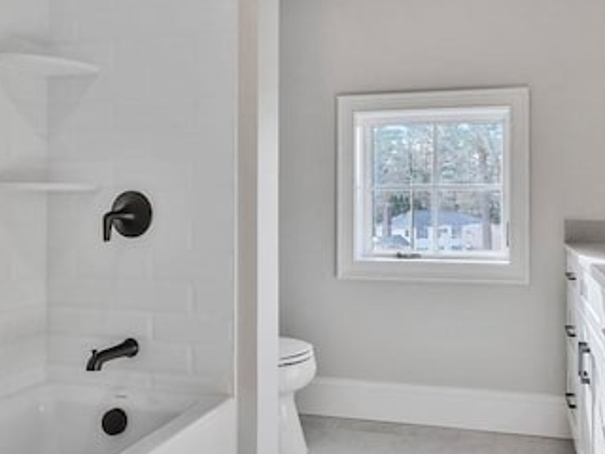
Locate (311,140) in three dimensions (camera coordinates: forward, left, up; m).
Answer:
(3.01, -0.06, 0.46)

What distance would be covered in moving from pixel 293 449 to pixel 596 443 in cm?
128

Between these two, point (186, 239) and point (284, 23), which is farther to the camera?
point (284, 23)

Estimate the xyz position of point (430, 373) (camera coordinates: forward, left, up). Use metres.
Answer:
(2.77, -0.65, -0.73)

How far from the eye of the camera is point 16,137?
6.45 feet

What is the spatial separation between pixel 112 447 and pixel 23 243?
714 millimetres

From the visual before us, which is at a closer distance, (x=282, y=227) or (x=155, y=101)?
(x=155, y=101)

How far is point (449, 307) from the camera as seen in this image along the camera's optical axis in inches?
108

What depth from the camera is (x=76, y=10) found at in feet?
6.60

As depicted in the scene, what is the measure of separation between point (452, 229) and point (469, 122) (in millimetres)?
553

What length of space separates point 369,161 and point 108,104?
4.53 feet

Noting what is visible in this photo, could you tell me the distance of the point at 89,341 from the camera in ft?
6.66

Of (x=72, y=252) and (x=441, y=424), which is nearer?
(x=72, y=252)

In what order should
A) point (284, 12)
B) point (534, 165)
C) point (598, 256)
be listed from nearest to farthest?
point (598, 256), point (534, 165), point (284, 12)

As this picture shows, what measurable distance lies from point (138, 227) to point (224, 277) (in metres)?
0.33

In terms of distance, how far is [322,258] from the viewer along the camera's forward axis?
2997 millimetres

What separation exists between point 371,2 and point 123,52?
1418 millimetres

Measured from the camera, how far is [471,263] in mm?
2677

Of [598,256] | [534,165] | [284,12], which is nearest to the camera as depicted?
[598,256]

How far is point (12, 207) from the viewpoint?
1.97 meters

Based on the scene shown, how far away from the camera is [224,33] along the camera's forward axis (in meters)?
1.83

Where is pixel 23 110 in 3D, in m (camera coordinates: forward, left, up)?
(1.99, 0.88, 0.38)

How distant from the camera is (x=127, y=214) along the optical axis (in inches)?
74.5
